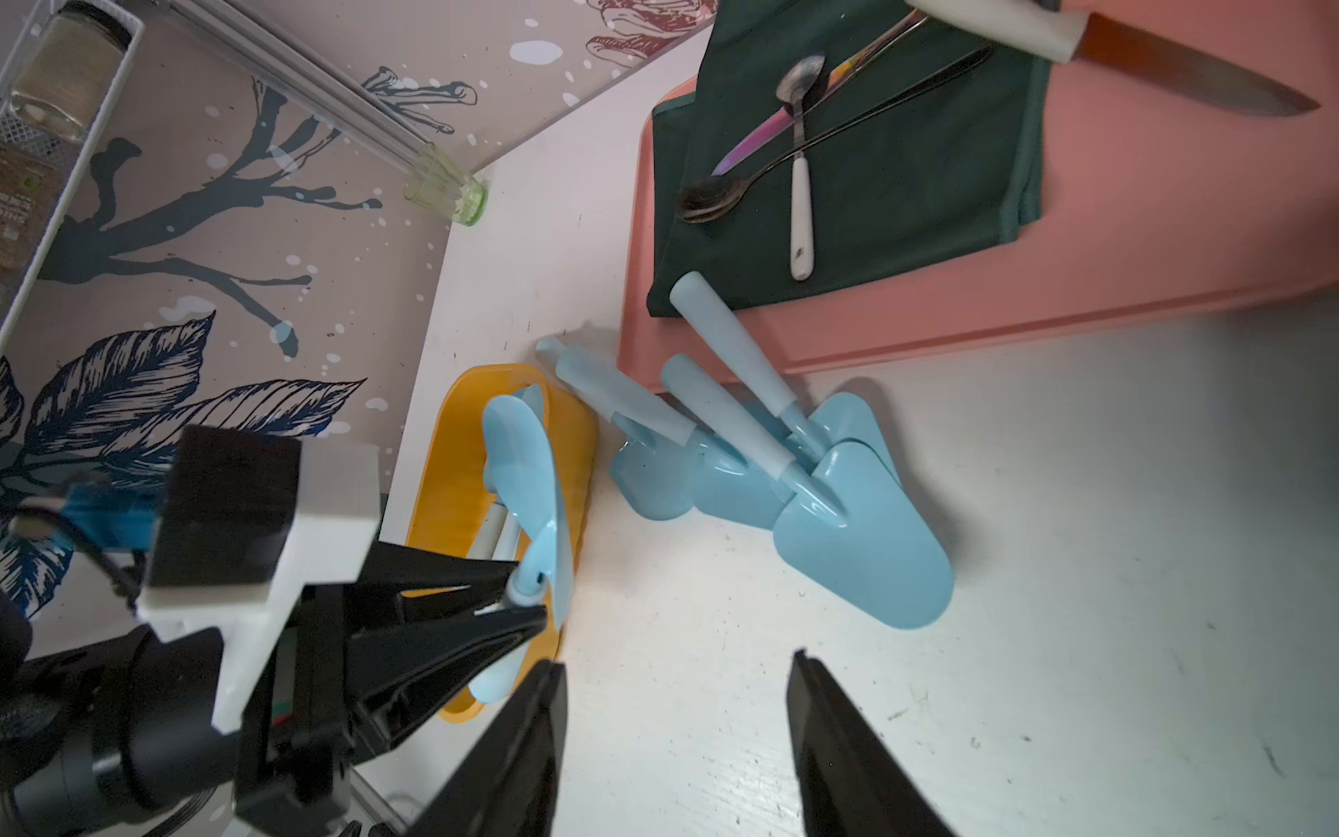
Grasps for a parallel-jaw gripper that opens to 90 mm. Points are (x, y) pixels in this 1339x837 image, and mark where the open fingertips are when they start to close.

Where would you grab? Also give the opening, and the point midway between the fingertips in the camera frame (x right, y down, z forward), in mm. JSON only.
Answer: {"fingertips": [[701, 251], [706, 162]], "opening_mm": 76, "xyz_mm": [25, -151, 368]}

